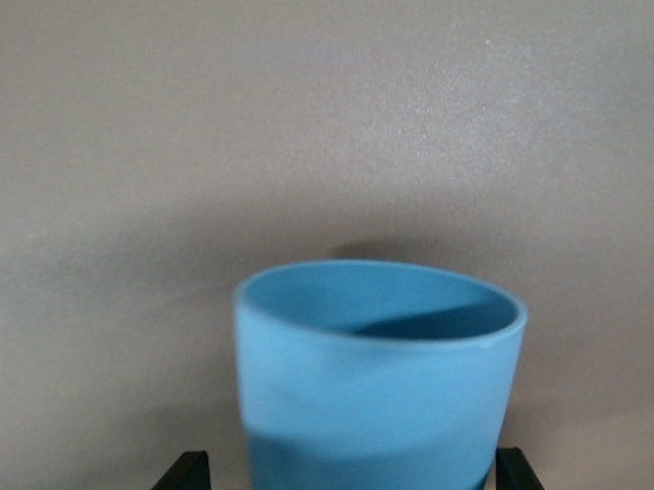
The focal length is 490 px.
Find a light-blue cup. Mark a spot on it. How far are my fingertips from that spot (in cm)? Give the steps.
Where the fingertips would meet: pixel (353, 458), depth ~ 16.4 cm
Light-blue cup: pixel (375, 364), depth ~ 10.2 cm
Forward = object depth - fingertip depth = 10.2 - 16.4 = -6.2 cm
Right of the fingertips ~ 0.9 cm
Down from the fingertips ~ -4.2 cm
Straight-line distance = sqrt(forward**2 + right**2 + down**2) = sqrt((-6.2)**2 + 0.9**2 + (-4.2)**2) = 7.5 cm
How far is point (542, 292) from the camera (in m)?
0.167
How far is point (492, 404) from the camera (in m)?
0.124
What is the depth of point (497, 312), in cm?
15.2
